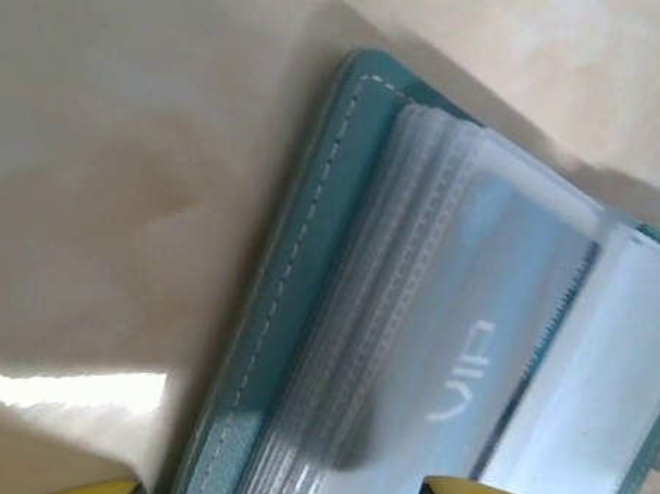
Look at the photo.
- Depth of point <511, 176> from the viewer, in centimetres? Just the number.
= 9.7
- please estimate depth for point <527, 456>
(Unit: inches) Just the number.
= 5.6
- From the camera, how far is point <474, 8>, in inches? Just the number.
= 3.9
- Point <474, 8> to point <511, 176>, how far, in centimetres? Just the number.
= 2.8
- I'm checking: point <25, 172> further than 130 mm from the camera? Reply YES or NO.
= NO
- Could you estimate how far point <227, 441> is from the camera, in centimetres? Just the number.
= 8.9
